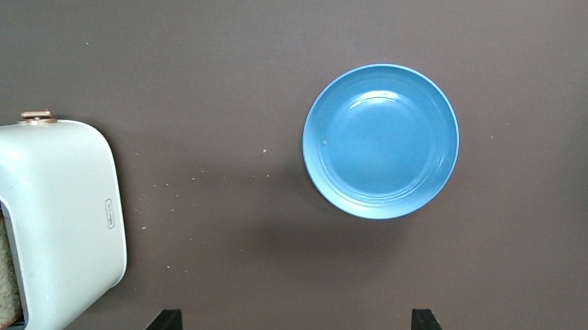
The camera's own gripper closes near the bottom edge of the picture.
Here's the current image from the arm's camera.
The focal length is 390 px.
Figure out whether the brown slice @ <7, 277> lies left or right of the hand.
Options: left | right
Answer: left
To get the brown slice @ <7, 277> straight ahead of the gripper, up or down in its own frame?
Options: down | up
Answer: down
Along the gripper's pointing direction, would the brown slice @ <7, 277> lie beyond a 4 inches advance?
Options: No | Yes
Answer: Yes
